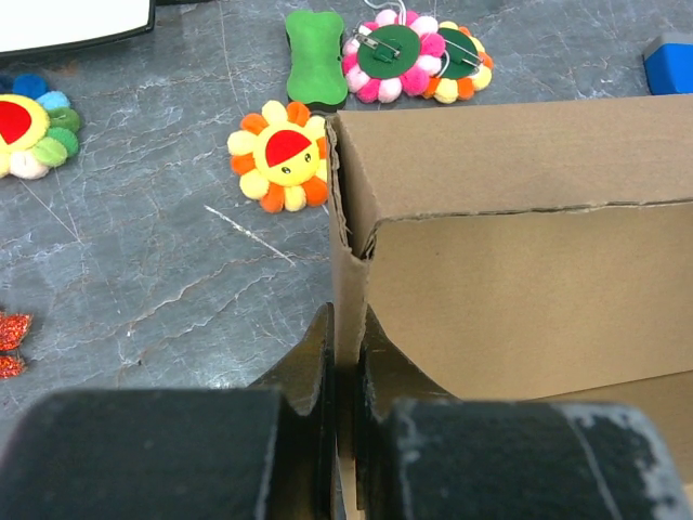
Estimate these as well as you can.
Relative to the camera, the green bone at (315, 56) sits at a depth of 277 mm.
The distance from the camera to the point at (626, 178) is 95 mm.
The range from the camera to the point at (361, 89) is 285 mm.
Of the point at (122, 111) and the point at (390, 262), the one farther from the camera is the point at (122, 111).
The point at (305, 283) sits 258 mm from the camera.
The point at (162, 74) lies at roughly 284 mm from the camera.
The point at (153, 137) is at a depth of 272 mm.
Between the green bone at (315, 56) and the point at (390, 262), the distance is 180 mm.
